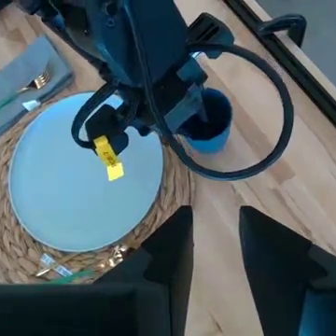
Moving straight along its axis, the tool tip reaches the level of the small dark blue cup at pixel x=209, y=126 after 0.299 meters.
